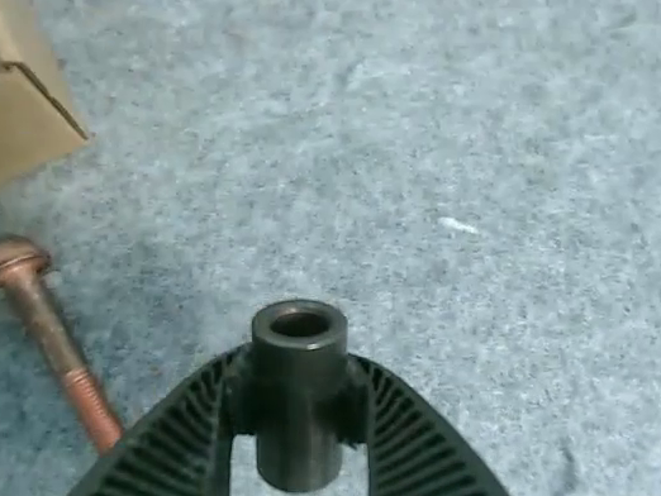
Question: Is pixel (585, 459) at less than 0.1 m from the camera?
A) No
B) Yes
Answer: A)

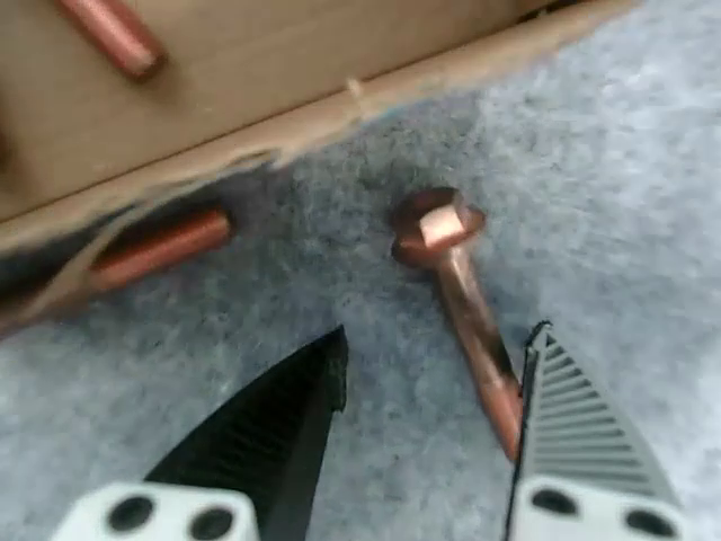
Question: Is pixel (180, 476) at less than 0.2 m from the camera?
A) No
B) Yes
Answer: B)

